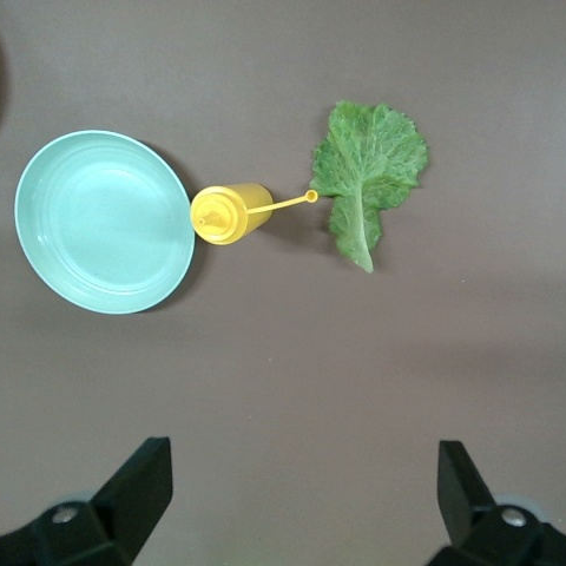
Where's the mint green plate at (104, 226) relative to the claw, left or right? Answer: left
Does the TCP fall short of the mint green plate at (104, 226) after 610mm along its heading? Yes or no? Answer: no
Could you work out how far sideways the hand has to go to line up with the leaf at (372, 156)? Answer: right 48mm
